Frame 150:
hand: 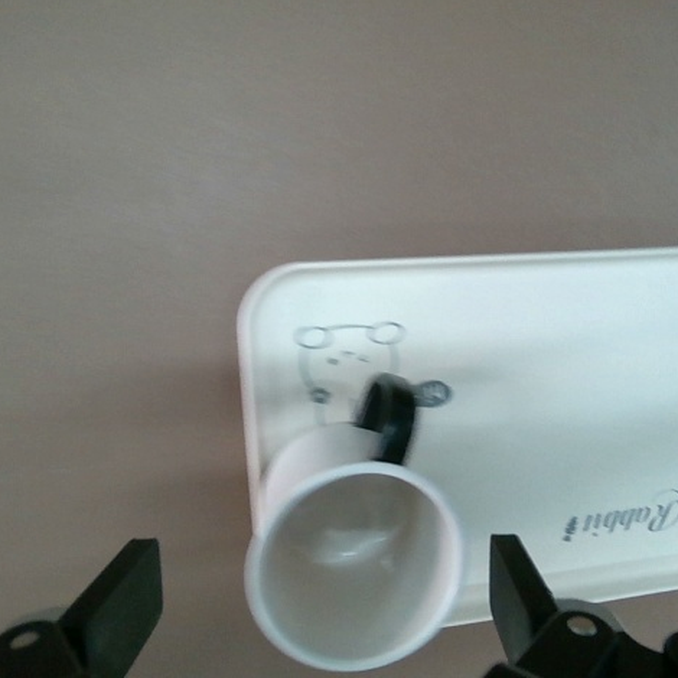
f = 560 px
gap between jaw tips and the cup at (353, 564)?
16.2 centimetres
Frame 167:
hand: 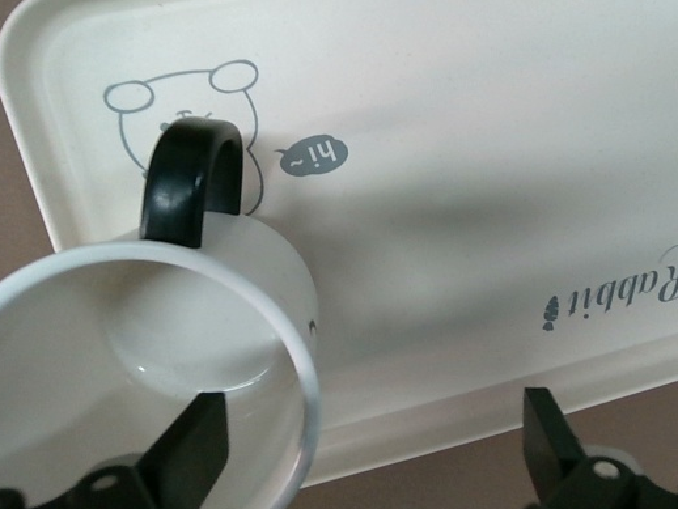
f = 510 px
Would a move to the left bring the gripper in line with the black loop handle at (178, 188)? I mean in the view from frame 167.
yes
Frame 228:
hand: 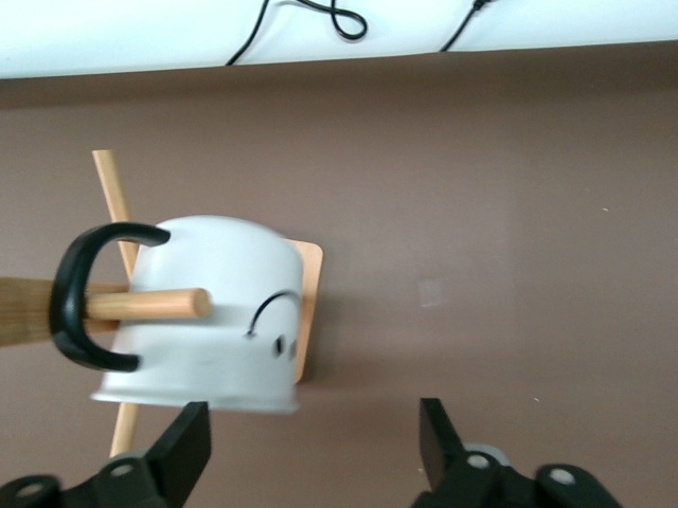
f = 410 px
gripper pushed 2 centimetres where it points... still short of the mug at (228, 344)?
no
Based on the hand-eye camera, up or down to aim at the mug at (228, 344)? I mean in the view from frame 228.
up
